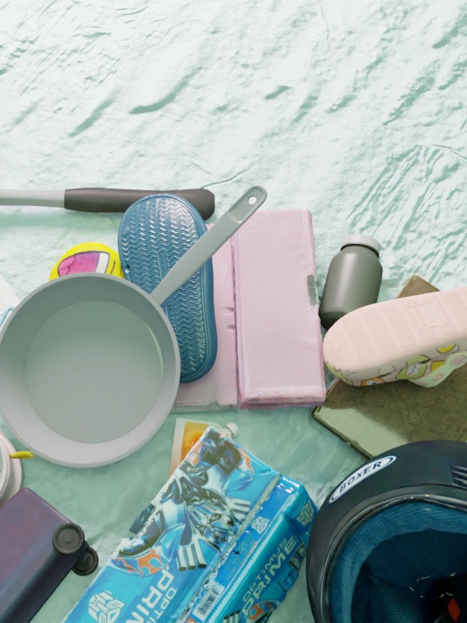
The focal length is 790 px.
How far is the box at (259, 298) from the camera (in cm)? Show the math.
Edges: (259, 210), (259, 408)
Real size ≈ 21.8 cm
Size in the image = 408 - 210 = 198 px
Depth = focal length * real size / size in the image = 790 * 21.8 / 198 = 87.0 cm
